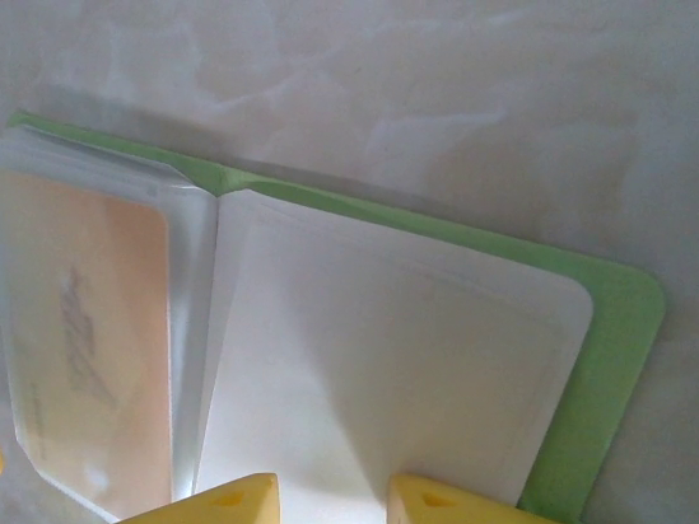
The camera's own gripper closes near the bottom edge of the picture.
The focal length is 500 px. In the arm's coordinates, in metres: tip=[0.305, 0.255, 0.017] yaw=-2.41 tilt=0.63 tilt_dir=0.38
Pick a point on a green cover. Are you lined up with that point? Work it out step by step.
Green cover: at (629, 299)
Where the gripper would land, going straight down: (350, 488)
Error right in the picture ≈ 0.042 m
Error up in the picture ≈ 0.042 m
Picture right, in the arm's axes = (cos(yaw), sin(yaw)) = (cos(-2.41), sin(-2.41)) = (-0.744, -0.668)
Picture up, in the arm's axes = (-sin(yaw), cos(yaw)) = (0.668, -0.744)
Move = error right × picture right + error up × picture up = 0.042 × (-0.744, -0.668) + 0.042 × (0.668, -0.744) = (-0.003, -0.059) m
New position = tip + move = (0.305, 0.255) + (-0.003, -0.059) = (0.302, 0.196) m
Distance to move = √((-0.003)² + (-0.059)²) = 0.059 m
Lined up (within 0.02 m)? 0.059 ≥ 0.02, so no
